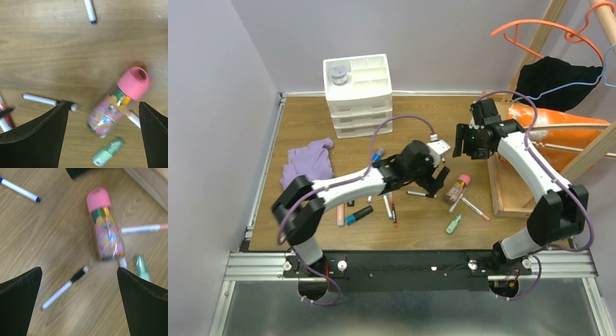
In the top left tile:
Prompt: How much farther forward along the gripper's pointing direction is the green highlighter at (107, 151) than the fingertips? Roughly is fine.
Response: Roughly 3 centimeters ahead of the tips.

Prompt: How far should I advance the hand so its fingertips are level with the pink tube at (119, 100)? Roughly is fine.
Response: Around 7 centimeters forward.

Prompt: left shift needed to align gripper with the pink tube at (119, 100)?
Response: no

